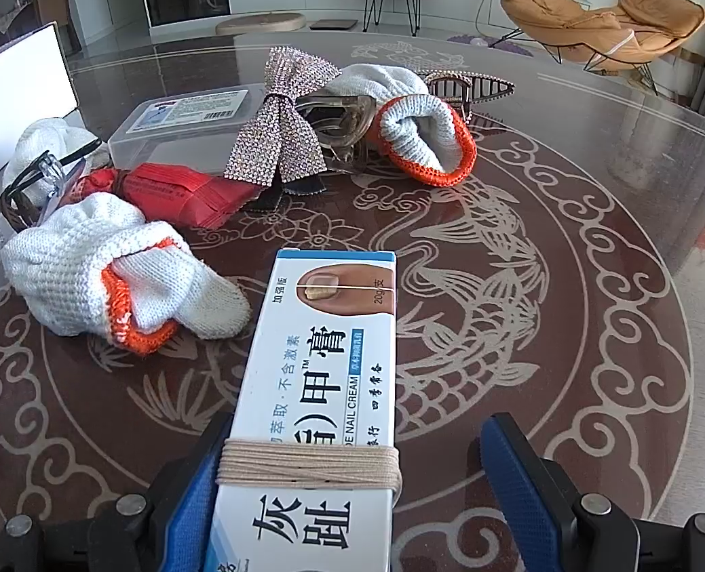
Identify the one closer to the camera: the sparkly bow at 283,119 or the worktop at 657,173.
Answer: sparkly bow
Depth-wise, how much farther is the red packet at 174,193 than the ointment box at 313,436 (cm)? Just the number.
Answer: 6.7
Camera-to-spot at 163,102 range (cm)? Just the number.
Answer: 22.5
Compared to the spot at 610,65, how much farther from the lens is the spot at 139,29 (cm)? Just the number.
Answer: 187.1
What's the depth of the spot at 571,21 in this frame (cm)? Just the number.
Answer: 118.9
